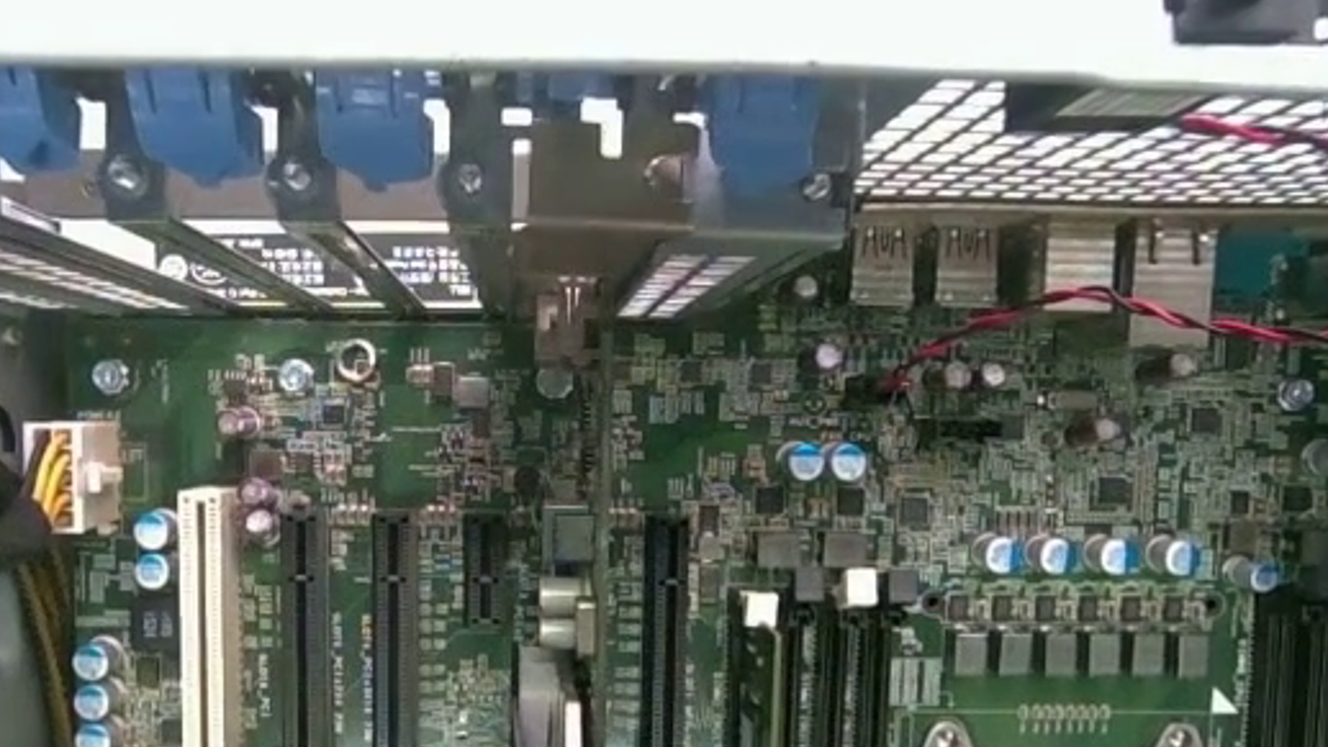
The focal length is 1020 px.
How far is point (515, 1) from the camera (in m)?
0.077
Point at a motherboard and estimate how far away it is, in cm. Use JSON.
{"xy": [892, 607], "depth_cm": 22.0}
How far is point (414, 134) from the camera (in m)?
0.109
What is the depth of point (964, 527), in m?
0.232
